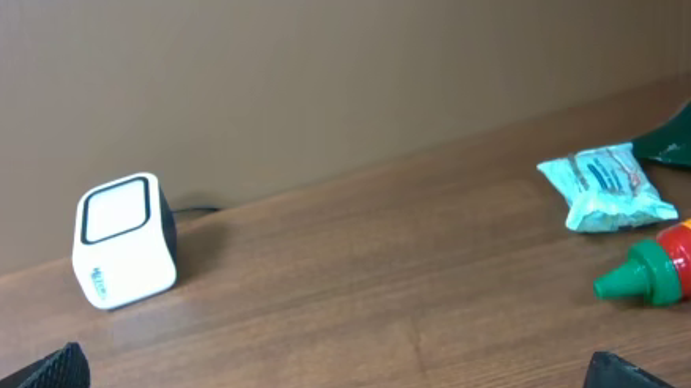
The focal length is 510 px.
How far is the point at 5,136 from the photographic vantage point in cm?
57.0

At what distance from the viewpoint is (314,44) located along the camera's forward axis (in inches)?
22.57

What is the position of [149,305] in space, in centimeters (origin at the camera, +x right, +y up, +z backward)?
(-18.9, -10.7, -48.8)

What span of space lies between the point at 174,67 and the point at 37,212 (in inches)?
9.94

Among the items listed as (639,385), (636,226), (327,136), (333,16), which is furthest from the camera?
(327,136)

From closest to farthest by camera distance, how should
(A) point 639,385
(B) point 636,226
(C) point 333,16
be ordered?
(A) point 639,385
(B) point 636,226
(C) point 333,16

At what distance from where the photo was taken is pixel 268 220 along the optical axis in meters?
0.582

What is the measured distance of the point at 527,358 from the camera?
0.322 meters

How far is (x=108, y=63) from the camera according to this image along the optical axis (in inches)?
21.72

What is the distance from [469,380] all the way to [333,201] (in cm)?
29.8

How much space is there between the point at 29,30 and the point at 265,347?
1.378ft

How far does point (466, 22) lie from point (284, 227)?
0.311 meters

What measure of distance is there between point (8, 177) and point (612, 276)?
629 mm

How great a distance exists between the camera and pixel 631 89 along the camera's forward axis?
647mm

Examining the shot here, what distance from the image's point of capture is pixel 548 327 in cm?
34.0

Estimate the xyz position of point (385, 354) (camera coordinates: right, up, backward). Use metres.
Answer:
(0.028, -0.111, -0.356)

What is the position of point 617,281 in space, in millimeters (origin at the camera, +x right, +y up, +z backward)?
(173, -56, -328)

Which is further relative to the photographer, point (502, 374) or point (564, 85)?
point (564, 85)

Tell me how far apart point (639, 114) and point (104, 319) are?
0.608 m

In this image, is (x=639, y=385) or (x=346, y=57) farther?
(x=346, y=57)

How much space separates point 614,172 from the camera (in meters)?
0.425

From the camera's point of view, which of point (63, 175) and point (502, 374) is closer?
point (502, 374)

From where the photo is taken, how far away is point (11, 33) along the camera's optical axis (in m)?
0.526
